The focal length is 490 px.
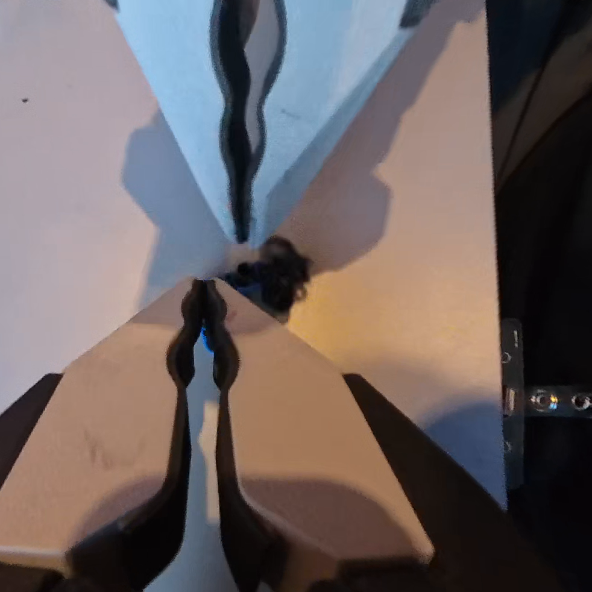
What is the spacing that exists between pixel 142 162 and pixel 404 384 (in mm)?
118

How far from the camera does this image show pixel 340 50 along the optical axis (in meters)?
0.10

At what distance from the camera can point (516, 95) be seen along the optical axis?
0.31 metres

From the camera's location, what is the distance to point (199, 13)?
0.322 ft

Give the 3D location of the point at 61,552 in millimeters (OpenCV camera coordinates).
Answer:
(-31, 34, 57)

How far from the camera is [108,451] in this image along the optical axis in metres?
0.07

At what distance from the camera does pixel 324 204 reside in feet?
0.58

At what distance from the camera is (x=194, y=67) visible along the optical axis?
0.10m

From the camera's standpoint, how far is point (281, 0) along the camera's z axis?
0.10 metres

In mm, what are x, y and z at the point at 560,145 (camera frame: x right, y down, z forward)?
(115, -66, 255)

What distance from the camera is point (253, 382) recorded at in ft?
0.30

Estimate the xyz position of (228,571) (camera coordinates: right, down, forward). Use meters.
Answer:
(-0.021, 0.084, 0.140)

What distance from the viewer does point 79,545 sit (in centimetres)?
5.8
